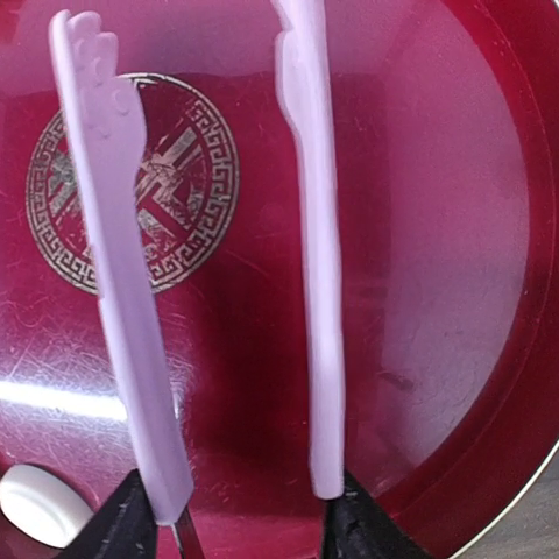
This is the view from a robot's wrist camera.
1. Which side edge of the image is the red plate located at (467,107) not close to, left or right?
Left
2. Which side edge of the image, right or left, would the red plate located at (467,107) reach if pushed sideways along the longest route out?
Left
